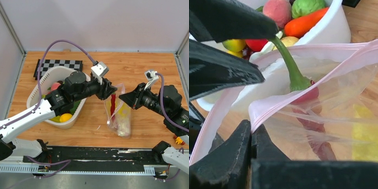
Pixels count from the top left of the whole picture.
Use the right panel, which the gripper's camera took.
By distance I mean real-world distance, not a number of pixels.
The distance separating point (268, 37) and point (282, 17) is roughly 15.4 inches.
Along the camera's viewing axis, point (198, 108) is 26.7 inches out.
As far as I can tell, point (282, 17) is 21.2 inches from the camera.
As far as I can tell, point (250, 83) is 6.1 inches from the camera.
